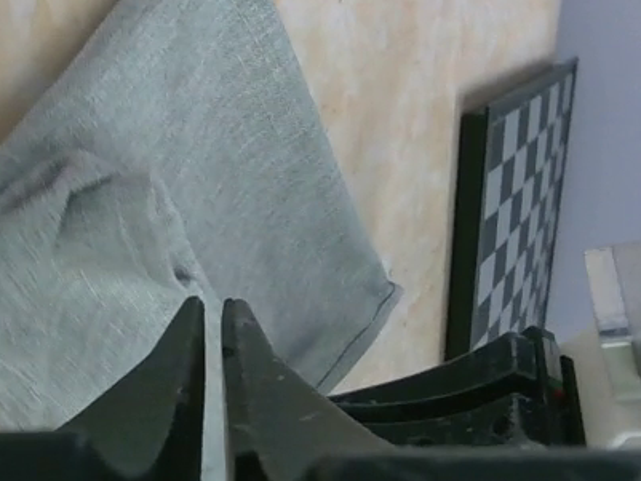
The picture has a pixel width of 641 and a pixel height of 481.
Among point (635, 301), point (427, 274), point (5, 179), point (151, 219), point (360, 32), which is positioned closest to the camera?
point (5, 179)

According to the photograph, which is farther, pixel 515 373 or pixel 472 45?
pixel 472 45

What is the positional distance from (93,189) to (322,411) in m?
0.125

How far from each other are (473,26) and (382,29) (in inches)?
5.99

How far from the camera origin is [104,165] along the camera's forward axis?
0.636ft

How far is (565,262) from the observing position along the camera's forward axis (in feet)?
2.740

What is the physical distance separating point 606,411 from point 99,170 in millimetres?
184

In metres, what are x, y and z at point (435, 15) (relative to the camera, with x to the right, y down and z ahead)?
(0.069, -0.139, 0.439)

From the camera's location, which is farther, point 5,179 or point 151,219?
point 151,219

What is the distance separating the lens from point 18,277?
17.6cm

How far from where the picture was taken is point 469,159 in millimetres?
517

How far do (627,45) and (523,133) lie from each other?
247 mm

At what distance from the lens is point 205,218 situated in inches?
10.21

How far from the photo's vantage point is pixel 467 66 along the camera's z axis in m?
0.509

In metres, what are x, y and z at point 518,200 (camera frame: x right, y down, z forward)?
(0.163, -0.034, 0.612)

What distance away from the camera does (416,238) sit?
0.477 meters

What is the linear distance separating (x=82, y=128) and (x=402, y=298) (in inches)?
12.27

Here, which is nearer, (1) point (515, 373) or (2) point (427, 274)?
(1) point (515, 373)

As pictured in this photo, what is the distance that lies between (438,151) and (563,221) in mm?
390

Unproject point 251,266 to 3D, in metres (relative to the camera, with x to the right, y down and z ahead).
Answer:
(-0.030, 0.011, 0.292)

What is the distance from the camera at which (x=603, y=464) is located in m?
0.035

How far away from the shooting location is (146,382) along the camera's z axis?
0.310ft

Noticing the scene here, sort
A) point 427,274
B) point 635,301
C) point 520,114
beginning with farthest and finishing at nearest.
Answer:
point 520,114
point 427,274
point 635,301
